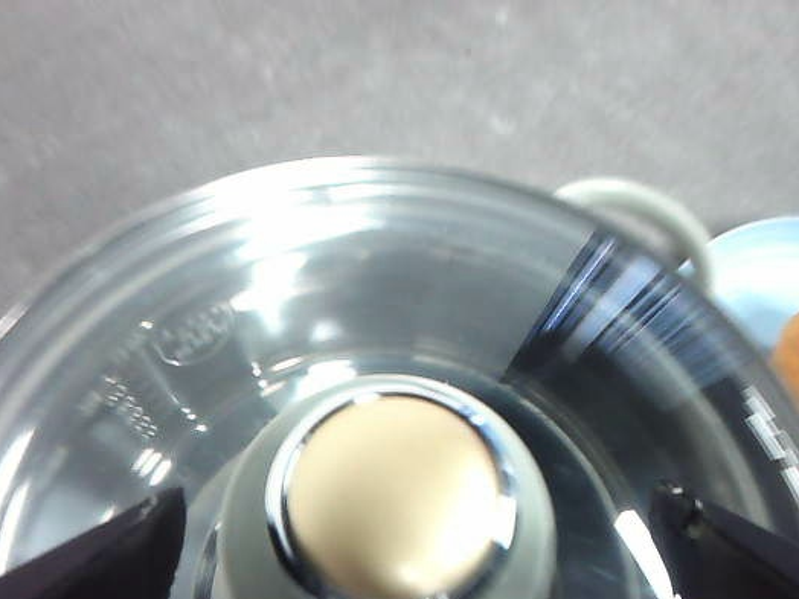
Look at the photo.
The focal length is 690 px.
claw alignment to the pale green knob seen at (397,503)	0.4 cm to the left / 0.4 cm up
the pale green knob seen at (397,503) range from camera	12.6 cm
